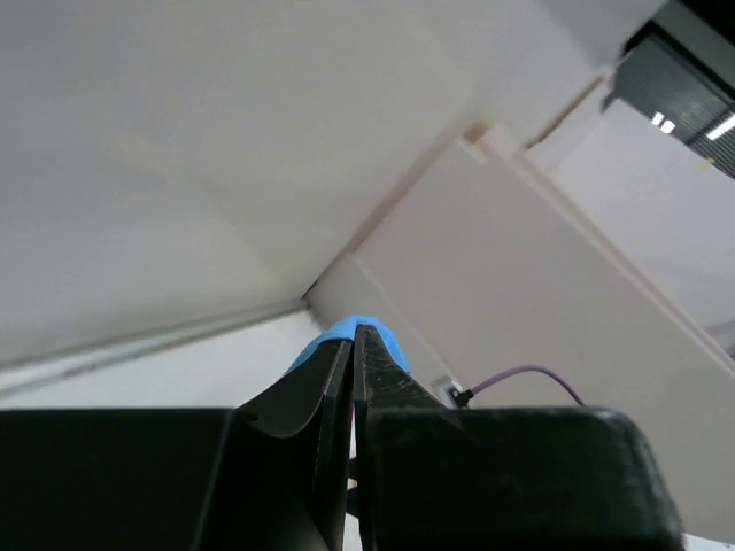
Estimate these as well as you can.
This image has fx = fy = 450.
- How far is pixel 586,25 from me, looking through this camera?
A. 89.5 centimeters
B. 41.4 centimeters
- A
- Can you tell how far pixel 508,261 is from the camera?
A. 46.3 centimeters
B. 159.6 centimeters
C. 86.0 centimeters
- C
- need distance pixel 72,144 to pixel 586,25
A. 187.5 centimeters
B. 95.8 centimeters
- B
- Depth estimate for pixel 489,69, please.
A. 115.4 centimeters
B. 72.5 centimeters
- B
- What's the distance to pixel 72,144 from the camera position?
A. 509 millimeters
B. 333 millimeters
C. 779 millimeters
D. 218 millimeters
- B
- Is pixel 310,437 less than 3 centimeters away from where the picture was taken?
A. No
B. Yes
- A
